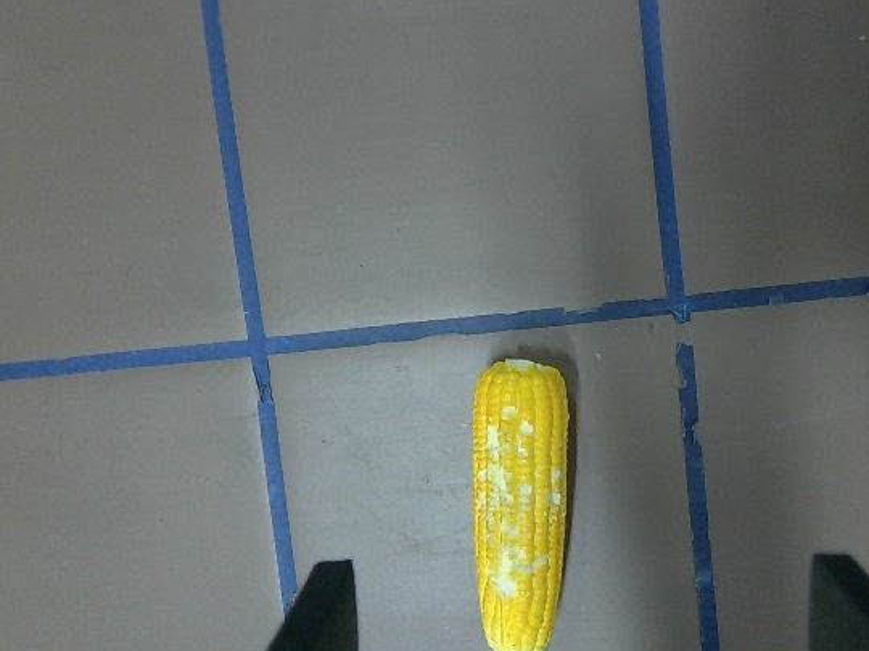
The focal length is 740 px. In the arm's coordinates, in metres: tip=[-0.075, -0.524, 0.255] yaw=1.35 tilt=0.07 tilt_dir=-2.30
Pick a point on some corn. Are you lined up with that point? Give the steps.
Corn: at (520, 413)
Spot straight below the gripper: (571, 377)
Error right in the image ~ -0.026 m
Error up in the image ~ -0.011 m
Image right, in the arm's axes = (cos(yaw), sin(yaw)) = (cos(1.35), sin(1.35)) = (0.219, 0.976)
Image up, in the arm's axes = (-sin(yaw), cos(yaw)) = (-0.976, 0.219)
Move = error right * image right + error up * image up = -0.026 * (0.219, 0.976) + (-0.011) * (-0.976, 0.219) = (0.005, -0.028) m
Goal = tip + move = (-0.075, -0.524) + (0.005, -0.028) = (-0.070, -0.552) m
Length of the move = sqrt(0.005**2 + (-0.028)**2) = 0.028 m
Lined up (within 0.02 m)? 0.028 >= 0.02, so no
